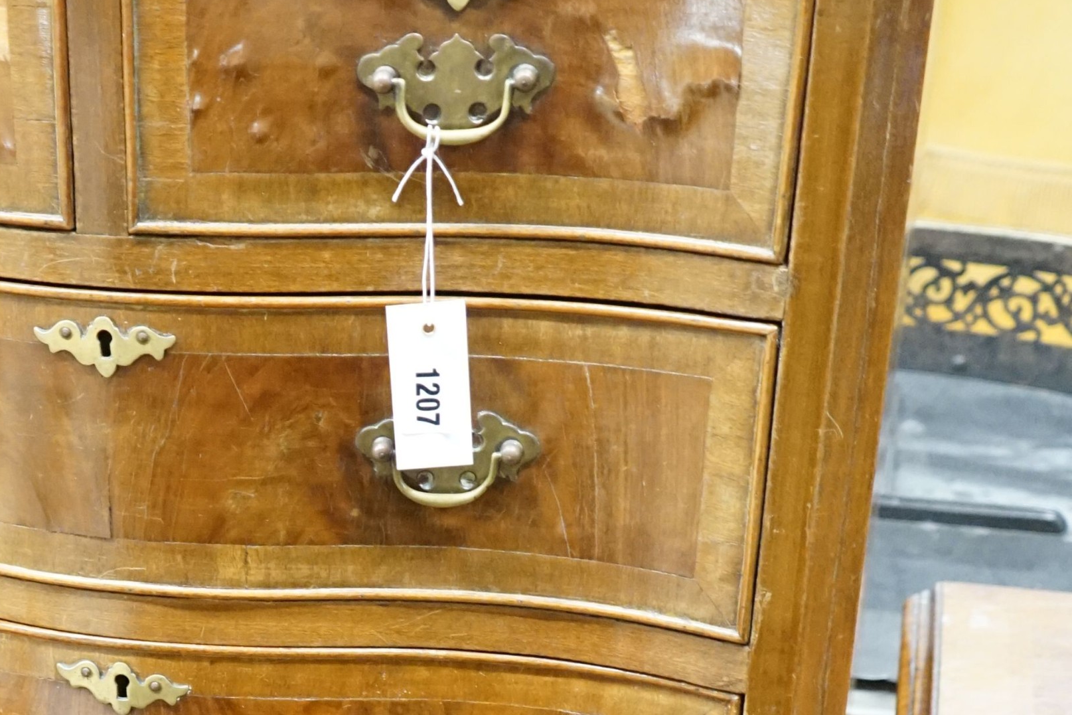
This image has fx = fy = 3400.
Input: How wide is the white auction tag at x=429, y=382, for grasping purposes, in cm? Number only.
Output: 4
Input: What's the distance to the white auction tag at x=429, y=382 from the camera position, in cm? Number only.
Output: 157
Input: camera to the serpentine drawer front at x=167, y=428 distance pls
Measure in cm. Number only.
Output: 161
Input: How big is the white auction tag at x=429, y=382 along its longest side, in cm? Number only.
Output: 8
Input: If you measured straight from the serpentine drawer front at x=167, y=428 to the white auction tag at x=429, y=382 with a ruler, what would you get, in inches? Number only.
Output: 5
